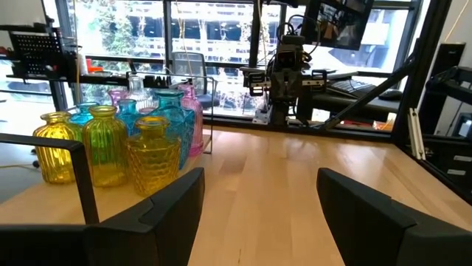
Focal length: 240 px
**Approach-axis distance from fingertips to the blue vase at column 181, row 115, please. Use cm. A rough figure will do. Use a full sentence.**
The axial distance from the jaws to the blue vase at column 181, row 115 is 27 cm.

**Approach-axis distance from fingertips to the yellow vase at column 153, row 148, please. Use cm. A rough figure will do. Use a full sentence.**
The axial distance from the jaws to the yellow vase at column 153, row 148 is 20 cm.

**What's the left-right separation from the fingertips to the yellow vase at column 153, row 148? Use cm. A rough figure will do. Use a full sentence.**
Seen from the wrist camera, the yellow vase at column 153, row 148 is offset from the fingertips by 12 cm left.

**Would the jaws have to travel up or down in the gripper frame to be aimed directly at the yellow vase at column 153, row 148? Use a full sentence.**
For pointing at the yellow vase at column 153, row 148, the required vertical shift in the tool frame is down.

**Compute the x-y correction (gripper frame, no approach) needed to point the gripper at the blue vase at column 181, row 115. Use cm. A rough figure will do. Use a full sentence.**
To line the gripper up with the blue vase at column 181, row 115 in its own frame, it should move 10 cm left and 4 cm down.

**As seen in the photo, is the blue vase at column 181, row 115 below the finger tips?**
No.

